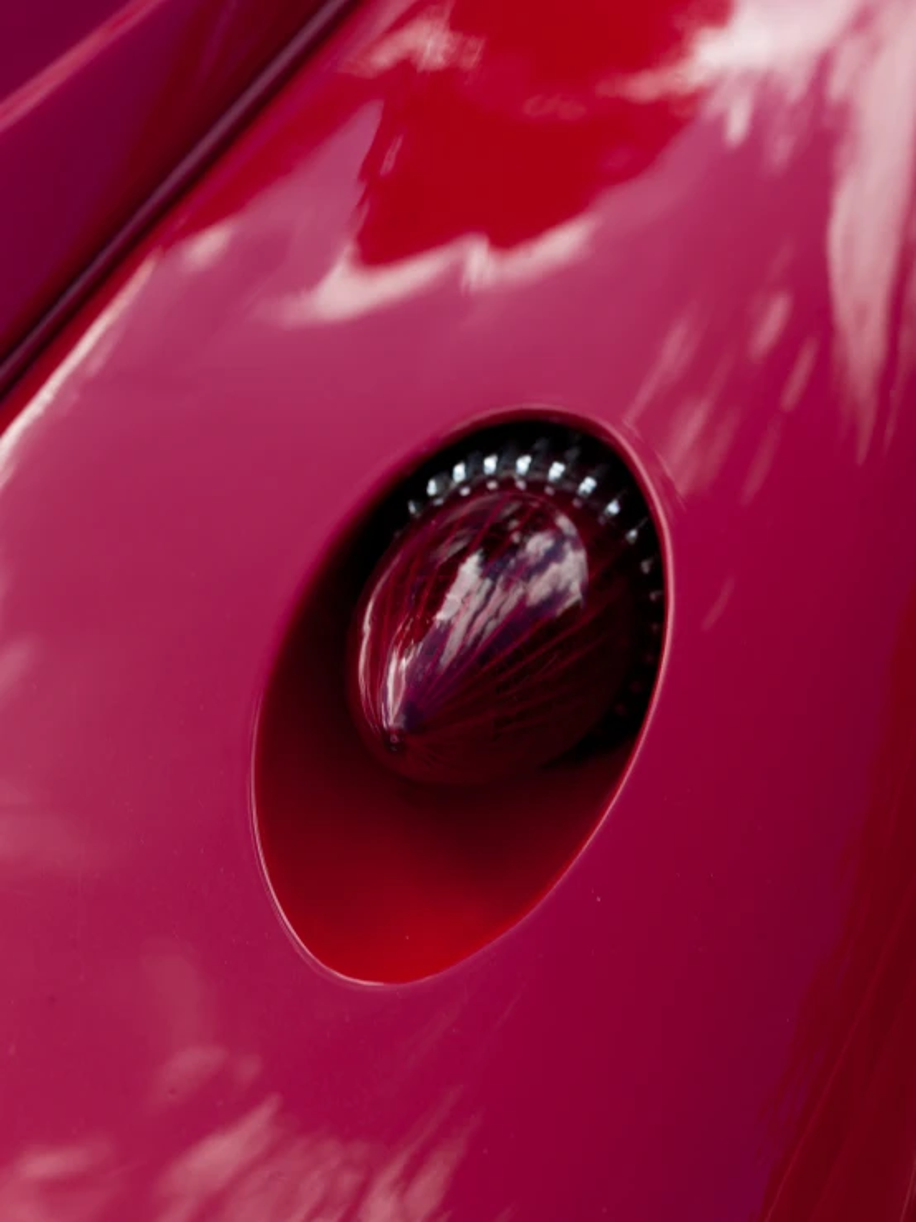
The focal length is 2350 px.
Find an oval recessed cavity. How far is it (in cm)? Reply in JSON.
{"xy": [458, 698], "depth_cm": 48.3}
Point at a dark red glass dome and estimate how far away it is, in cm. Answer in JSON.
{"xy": [501, 619], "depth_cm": 48.2}
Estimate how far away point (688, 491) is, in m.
0.493
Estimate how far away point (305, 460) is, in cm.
52.9
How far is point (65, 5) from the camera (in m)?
0.575
